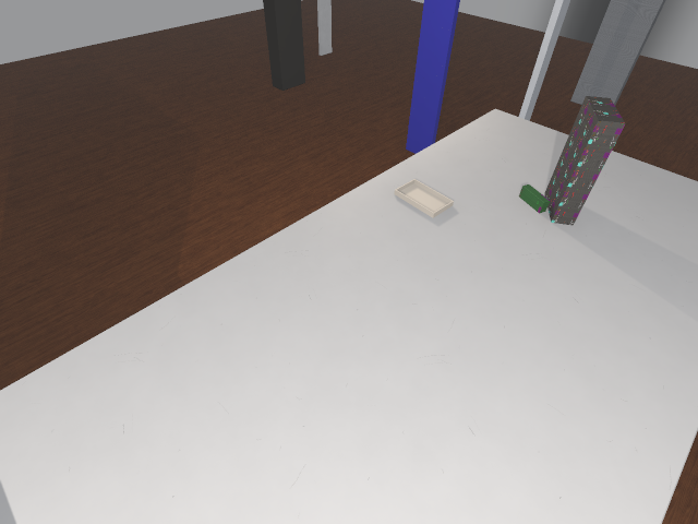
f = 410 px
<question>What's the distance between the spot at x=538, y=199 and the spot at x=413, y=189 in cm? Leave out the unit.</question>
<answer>29.2</answer>
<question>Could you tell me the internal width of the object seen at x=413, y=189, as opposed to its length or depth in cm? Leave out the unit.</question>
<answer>6.8</answer>
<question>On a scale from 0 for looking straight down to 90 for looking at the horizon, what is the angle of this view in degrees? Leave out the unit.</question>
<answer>45</answer>
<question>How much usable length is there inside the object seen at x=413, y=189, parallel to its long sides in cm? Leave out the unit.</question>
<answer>12.0</answer>
